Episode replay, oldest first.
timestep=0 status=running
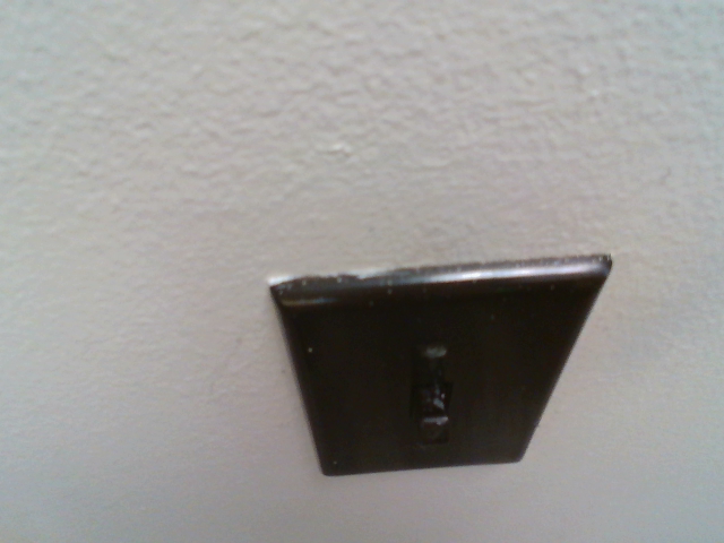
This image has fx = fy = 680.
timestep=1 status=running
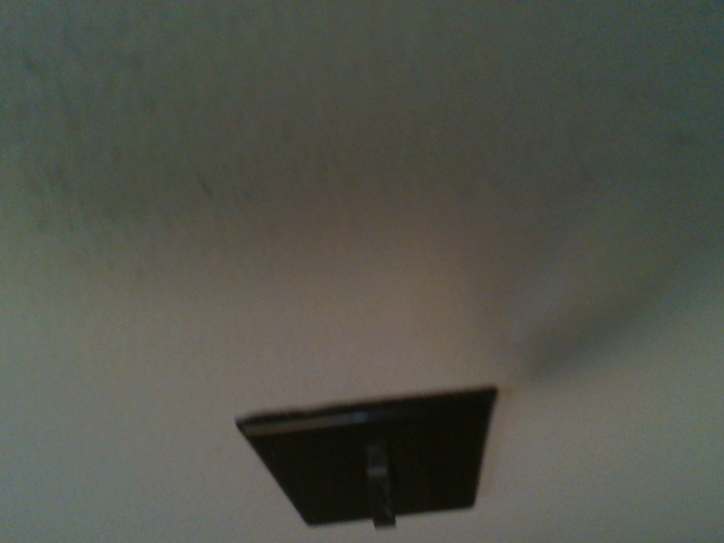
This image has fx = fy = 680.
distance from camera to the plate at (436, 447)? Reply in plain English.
Its depth is about 20.3 cm.

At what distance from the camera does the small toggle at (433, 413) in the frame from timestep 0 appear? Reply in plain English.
I'd estimate 16.9 cm.

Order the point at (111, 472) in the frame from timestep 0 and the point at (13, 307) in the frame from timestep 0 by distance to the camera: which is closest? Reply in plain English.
Looks like the point at (13, 307) in the frame from timestep 0.

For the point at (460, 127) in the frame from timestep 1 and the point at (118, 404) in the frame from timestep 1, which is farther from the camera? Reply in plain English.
The point at (118, 404) in the frame from timestep 1, it's more distant.

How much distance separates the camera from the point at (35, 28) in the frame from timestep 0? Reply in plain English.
The point at (35, 28) in the frame from timestep 0 sits about 9.7 cm away.

